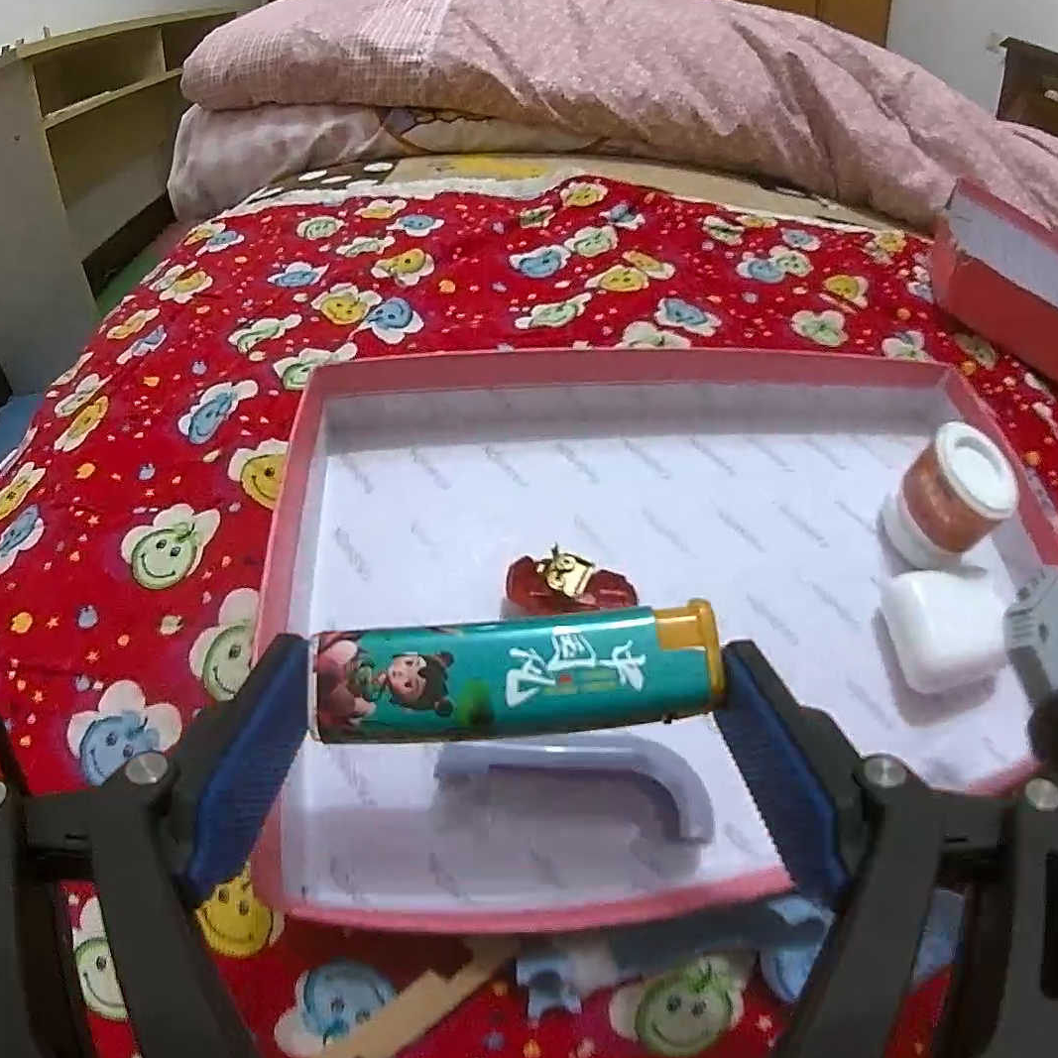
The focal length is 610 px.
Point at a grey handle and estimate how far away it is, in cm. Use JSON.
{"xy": [623, 753], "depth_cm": 14.0}
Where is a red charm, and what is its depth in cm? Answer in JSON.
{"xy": [569, 585], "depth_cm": 17.3}
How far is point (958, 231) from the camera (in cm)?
39.9
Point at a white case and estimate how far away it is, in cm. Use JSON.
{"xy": [944, 635], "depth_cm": 15.6}
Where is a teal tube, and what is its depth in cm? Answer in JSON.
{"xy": [513, 684], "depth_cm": 10.7}
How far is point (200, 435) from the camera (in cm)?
23.3
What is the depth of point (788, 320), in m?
0.32
